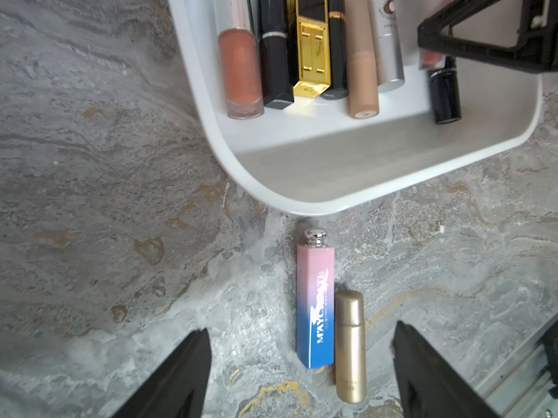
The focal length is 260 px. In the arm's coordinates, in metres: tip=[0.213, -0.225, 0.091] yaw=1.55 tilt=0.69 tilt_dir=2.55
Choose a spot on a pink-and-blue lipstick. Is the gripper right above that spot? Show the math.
Pink-and-blue lipstick: at (314, 298)
Going straight down, the gripper lands at: (251, 284)
Error right in the image ≈ 0.035 m
Error up in the image ≈ -0.007 m
Image right, in the arm's axes = (cos(yaw), sin(yaw)) = (cos(1.55), sin(1.55)) = (0.021, 1.000)
Image up, in the arm's axes = (-sin(yaw), cos(yaw)) = (-1.000, 0.021)
Move = error right · image right + error up · image up = 0.035 · (0.021, 1.000) + (-0.007) · (-1.000, 0.021) = (0.008, 0.035) m
New position = tip + move = (0.213, -0.225) + (0.008, 0.035) = (0.221, -0.190) m
Length of the move = √(0.008² + 0.035²) = 0.036 m
Lined up (within 0.02 m)? 0.036 ≥ 0.02, so no
